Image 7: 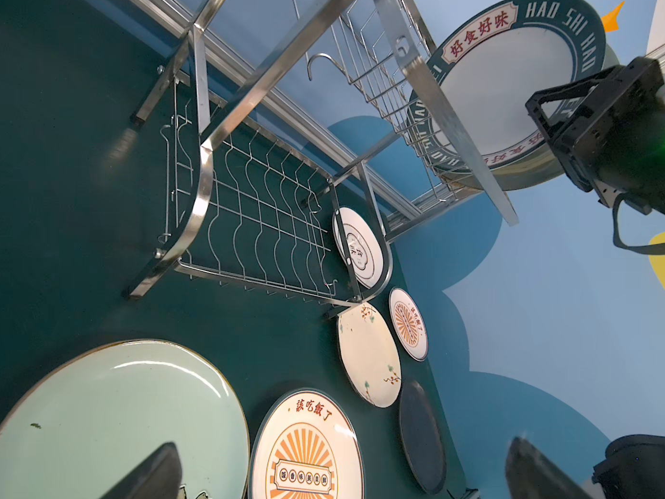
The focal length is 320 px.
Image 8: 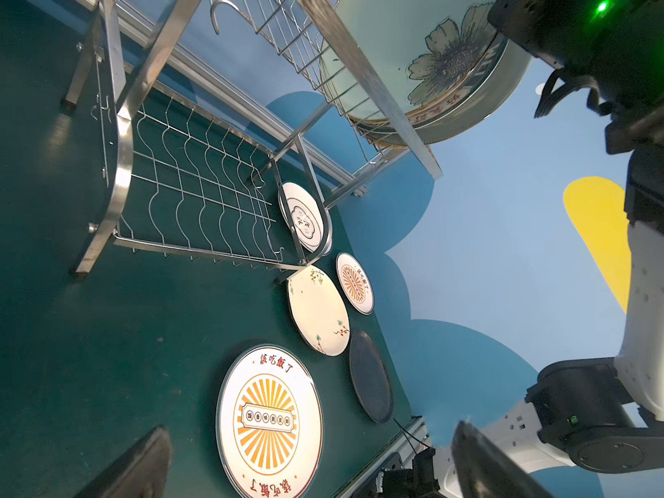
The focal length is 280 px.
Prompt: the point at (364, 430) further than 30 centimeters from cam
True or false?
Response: true

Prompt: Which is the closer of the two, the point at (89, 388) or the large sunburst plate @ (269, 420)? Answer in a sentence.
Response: Of the point at (89, 388) and the large sunburst plate @ (269, 420), the lower depth value goes to the point at (89, 388).

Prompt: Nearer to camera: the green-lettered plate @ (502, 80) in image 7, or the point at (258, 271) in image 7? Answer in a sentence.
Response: The green-lettered plate @ (502, 80) in image 7 and the point at (258, 271) in image 7 differ in depth, and the closer of them is the green-lettered plate @ (502, 80) in image 7.

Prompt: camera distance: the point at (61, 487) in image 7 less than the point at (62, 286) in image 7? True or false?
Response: true

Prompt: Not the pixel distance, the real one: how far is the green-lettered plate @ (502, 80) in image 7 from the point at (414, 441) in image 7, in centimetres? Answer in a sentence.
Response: The actual distance between the green-lettered plate @ (502, 80) in image 7 and the point at (414, 441) in image 7 is close to 56.4 centimeters.

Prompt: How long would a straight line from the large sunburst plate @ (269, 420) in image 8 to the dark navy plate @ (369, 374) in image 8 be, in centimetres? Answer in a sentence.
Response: The distance of the large sunburst plate @ (269, 420) in image 8 from the dark navy plate @ (369, 374) in image 8 is about 30.9 centimeters.

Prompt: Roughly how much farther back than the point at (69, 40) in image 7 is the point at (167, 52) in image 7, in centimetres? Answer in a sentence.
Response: The front-to-back separation from the point at (69, 40) in image 7 back to the point at (167, 52) in image 7 is 10.1 centimeters.

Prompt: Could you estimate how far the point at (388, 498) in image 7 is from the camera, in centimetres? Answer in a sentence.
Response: The range from the camera to the point at (388, 498) in image 7 is 48.5 centimeters.

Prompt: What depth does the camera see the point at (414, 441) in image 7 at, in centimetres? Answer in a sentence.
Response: The point at (414, 441) in image 7 appears at a camera distance of 58.7 centimeters.

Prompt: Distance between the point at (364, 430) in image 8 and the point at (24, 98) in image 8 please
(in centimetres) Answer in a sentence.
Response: The point at (364, 430) in image 8 and the point at (24, 98) in image 8 are 68.5 centimeters apart.

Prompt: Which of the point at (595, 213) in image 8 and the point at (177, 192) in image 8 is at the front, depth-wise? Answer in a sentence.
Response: Out of the point at (595, 213) in image 8 and the point at (177, 192) in image 8, closest to the camera is the point at (177, 192) in image 8.

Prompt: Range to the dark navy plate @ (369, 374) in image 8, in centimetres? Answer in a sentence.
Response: As far as I can tell, the dark navy plate @ (369, 374) in image 8 is 62.3 centimeters from the camera.

